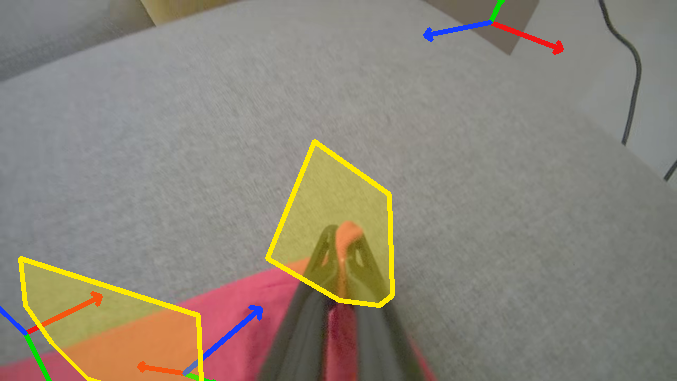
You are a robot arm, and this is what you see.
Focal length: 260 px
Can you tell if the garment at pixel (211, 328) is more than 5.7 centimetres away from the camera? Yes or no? Yes.
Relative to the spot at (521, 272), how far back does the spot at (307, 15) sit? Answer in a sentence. That's about 11 centimetres.
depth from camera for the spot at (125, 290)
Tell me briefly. 11 centimetres from the camera.
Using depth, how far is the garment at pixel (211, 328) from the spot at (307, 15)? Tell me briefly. Estimated: 26 centimetres.
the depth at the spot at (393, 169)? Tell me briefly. 14 centimetres, roughly.
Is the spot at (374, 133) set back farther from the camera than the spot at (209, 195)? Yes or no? Yes.
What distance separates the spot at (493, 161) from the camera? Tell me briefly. Estimated at 15 centimetres.
